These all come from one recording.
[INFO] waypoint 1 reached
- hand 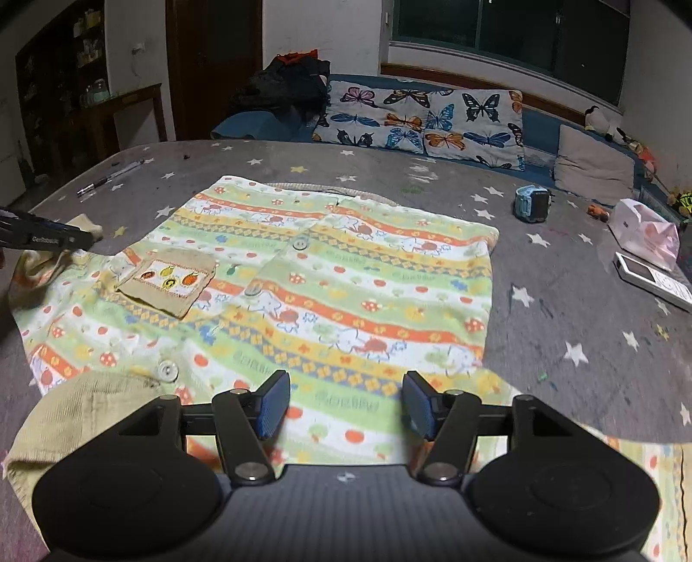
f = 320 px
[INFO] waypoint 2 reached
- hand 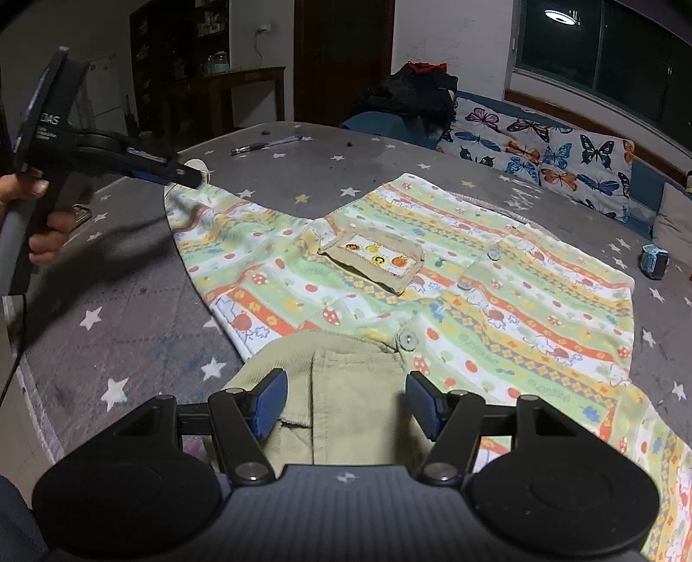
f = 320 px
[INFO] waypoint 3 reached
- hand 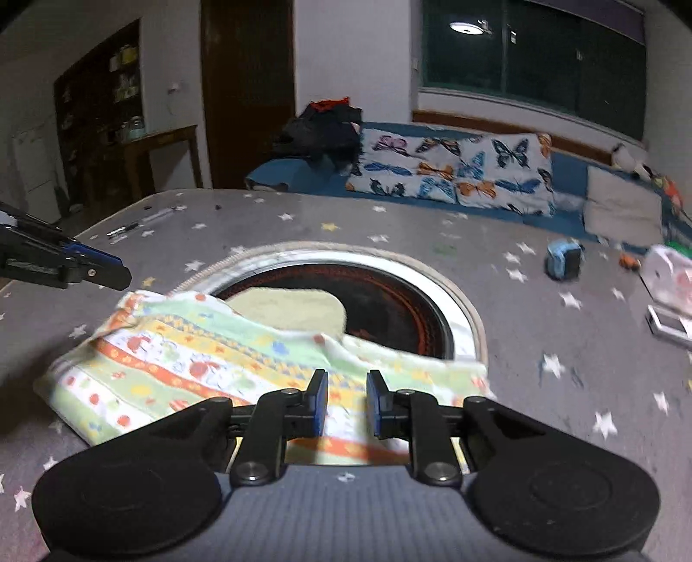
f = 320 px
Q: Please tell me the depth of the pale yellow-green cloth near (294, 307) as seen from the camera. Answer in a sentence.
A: The camera sees the pale yellow-green cloth near (294, 307) at a depth of 11.3in.
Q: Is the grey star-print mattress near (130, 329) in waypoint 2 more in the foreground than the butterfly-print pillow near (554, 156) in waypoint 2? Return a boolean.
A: True
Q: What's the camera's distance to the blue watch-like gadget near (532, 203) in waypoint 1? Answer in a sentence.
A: The camera is separated from the blue watch-like gadget near (532, 203) in waypoint 1 by 13.1in.
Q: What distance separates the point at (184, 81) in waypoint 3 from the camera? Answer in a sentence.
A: In camera coordinates, the point at (184, 81) in waypoint 3 has a depth of 80.1in.
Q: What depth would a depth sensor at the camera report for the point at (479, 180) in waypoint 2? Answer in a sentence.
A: From where the picture was taken, the point at (479, 180) in waypoint 2 is about 18.1in away.
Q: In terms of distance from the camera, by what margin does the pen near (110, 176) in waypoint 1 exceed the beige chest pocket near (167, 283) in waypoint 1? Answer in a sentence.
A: With the beige chest pocket near (167, 283) in waypoint 1 set to zero depth, the pen near (110, 176) in waypoint 1 sits at 8.0in.
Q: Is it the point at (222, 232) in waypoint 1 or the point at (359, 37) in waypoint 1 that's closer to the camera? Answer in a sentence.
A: Between the point at (359, 37) in waypoint 1 and the point at (222, 232) in waypoint 1, the nearer to the camera turns out to be the point at (222, 232) in waypoint 1.
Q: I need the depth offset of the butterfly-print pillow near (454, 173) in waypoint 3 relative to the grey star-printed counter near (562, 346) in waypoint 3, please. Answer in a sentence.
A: The depth of the butterfly-print pillow near (454, 173) in waypoint 3 exceeds that of the grey star-printed counter near (562, 346) in waypoint 3 by 54.4in.
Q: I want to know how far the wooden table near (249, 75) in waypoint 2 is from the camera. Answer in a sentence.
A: From the lens, the wooden table near (249, 75) in waypoint 2 is about 77.5in away.
